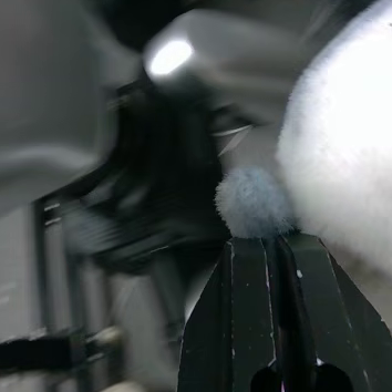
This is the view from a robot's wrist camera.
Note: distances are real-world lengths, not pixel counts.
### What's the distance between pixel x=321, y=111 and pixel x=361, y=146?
0.6in

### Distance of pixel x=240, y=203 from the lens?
3.8in

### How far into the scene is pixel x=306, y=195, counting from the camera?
3.6in

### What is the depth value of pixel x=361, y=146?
3.5in

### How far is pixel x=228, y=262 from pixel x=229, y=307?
0.5in

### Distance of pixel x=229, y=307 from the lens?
2.7in

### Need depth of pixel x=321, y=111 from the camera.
3.9in

